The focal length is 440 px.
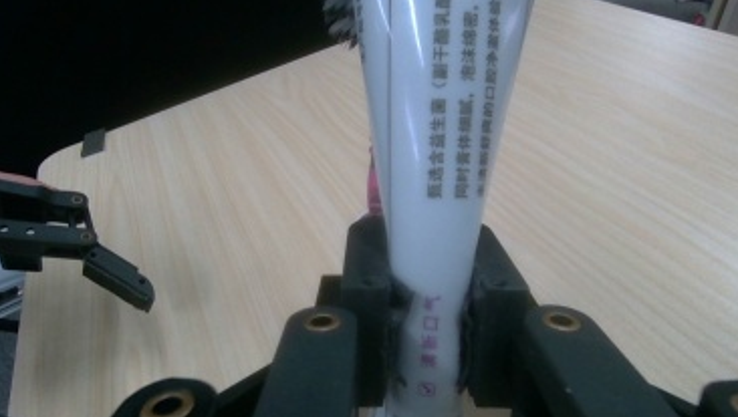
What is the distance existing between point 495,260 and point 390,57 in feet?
0.135

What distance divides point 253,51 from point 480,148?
56.1cm

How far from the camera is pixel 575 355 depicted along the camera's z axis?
0.198ft

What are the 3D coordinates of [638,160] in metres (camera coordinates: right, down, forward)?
(0.179, -0.032, 0.288)

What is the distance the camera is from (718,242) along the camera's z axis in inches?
9.10

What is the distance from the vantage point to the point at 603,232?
0.818ft

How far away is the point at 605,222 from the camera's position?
25.5 centimetres

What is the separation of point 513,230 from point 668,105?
17.6cm

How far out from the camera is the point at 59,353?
254 mm

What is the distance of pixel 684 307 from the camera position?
209mm

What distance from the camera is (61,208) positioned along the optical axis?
0.229 metres

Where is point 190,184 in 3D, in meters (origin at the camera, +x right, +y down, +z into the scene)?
(-0.144, -0.019, 0.355)

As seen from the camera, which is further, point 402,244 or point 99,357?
point 99,357

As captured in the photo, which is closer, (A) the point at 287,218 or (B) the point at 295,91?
(A) the point at 287,218

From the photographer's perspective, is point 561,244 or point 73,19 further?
point 73,19

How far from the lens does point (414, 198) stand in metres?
0.071

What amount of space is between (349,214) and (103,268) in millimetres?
145

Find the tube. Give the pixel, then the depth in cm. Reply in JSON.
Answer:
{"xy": [438, 170], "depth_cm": 6.9}
